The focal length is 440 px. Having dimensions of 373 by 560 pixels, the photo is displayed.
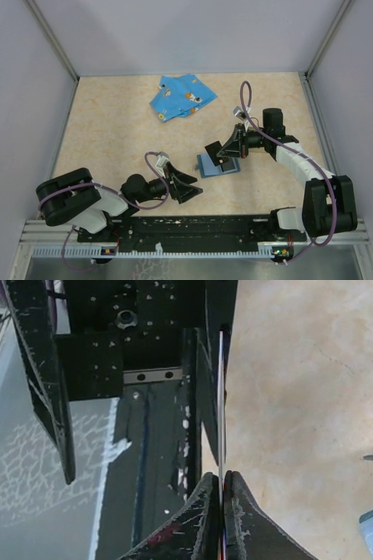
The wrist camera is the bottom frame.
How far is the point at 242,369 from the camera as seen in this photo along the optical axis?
44.9 centimetres

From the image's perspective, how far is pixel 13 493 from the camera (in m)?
0.64

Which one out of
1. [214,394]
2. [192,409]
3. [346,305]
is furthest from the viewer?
[192,409]

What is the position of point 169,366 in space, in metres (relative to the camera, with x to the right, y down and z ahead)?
(-0.011, -0.038, 0.319)

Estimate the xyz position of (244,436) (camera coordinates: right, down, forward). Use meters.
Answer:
(0.055, 0.016, 0.404)

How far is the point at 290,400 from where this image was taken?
1.267 feet

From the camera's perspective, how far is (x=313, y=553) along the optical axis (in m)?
0.31

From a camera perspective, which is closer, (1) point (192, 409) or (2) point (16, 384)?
(1) point (192, 409)

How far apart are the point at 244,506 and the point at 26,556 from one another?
499mm

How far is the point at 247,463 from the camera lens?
15.25 inches

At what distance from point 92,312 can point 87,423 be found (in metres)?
0.33

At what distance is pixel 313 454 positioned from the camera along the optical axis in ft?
1.13

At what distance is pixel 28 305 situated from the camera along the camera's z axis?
249 millimetres

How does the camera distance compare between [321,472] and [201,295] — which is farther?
[321,472]

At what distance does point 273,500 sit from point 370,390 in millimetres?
117

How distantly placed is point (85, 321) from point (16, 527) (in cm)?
39.3

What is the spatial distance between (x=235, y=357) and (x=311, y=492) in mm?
187

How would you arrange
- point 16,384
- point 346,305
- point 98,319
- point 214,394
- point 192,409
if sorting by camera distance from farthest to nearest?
point 16,384
point 192,409
point 346,305
point 98,319
point 214,394

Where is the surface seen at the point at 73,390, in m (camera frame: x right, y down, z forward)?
(-0.074, -0.020, 0.304)

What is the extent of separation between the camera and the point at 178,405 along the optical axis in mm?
490

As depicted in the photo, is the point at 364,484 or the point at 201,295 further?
the point at 364,484

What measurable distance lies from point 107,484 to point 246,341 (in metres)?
0.22

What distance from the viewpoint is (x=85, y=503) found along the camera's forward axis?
514 millimetres
